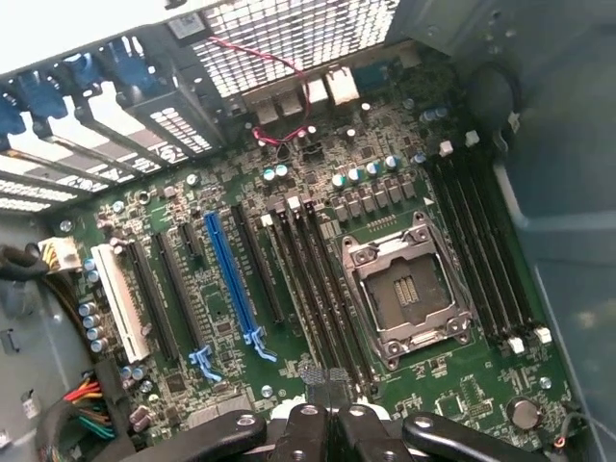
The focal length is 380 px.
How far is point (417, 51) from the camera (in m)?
0.261
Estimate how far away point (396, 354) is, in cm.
27.3
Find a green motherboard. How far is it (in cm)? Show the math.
Pixel: (294, 206)
Edges: (131, 401), (513, 232)
Size in the image = √((513 − 131)² + (401 − 232)²) = 418 px
Physical size ≈ 31.0 cm
Distance from the camera = focal length × physical size / size in the image = 380 × 31.0 / 418 = 28.2 cm
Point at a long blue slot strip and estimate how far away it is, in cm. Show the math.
Pixel: (253, 332)
Edges: (205, 213), (264, 358)
Size in the image = √((264 − 205)² + (358 − 213)²) = 157 px
Physical size ≈ 11.0 cm
Distance from the camera = focal length × physical size / size in the image = 380 × 11.0 / 157 = 26.6 cm
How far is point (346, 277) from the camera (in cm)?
26.8
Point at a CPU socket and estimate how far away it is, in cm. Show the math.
Pixel: (405, 284)
Edges: (387, 236), (428, 345)
Size in the image = √((428 − 387)² + (345 − 236)²) = 116 px
Physical size ≈ 8.4 cm
Distance from the camera = focal length × physical size / size in the image = 380 × 8.4 / 116 = 27.5 cm
